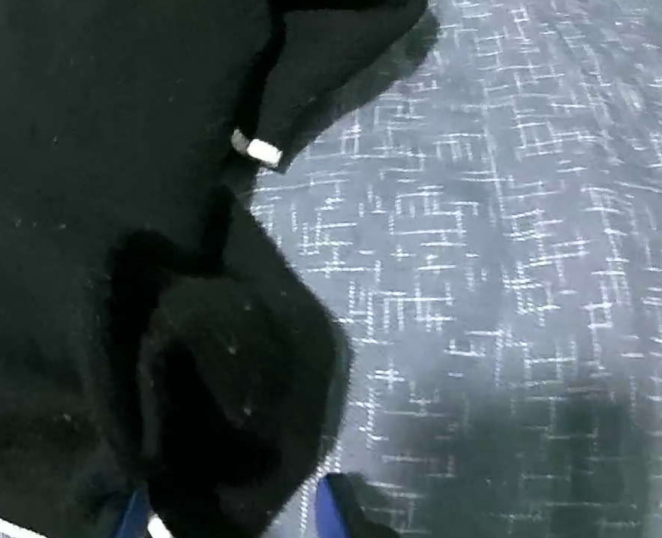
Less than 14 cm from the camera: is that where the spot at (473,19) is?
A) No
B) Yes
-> A
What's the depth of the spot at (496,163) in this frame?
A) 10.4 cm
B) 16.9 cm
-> B
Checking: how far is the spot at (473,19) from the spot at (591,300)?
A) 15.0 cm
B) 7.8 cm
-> A
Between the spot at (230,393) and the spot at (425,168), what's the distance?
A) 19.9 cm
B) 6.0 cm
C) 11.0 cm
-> C
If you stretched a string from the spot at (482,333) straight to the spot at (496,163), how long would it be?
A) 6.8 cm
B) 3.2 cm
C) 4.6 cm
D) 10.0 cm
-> A
